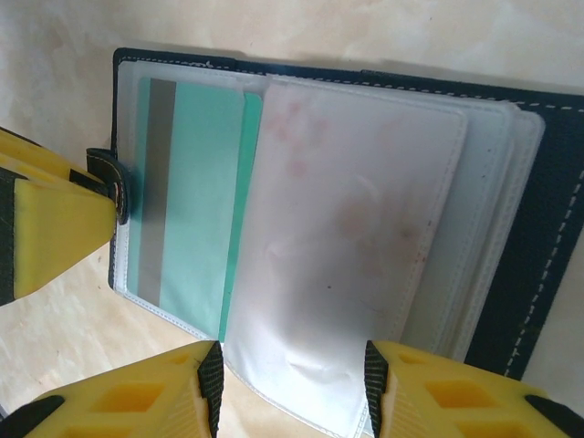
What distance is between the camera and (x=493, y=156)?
83mm

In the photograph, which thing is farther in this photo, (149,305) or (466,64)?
(149,305)

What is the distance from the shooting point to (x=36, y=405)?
2.37 inches

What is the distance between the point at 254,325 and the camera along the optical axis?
0.12 m

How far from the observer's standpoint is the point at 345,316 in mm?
100

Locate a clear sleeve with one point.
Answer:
[356,228]

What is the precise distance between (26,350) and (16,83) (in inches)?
6.39

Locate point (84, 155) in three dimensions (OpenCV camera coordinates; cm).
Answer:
(-9.6, -3.1, 16.5)

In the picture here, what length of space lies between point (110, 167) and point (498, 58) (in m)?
0.14

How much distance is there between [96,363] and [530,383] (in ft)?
0.64

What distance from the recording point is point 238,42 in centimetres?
11.7

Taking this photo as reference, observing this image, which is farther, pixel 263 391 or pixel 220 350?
pixel 263 391

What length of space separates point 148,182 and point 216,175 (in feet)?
0.12

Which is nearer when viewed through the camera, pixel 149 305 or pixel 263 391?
pixel 263 391

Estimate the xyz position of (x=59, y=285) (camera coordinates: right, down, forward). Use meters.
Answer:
(-0.127, 0.034, 0.195)

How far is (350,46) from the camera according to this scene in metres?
0.10

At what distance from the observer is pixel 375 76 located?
3.85 inches

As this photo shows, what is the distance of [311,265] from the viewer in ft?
0.34
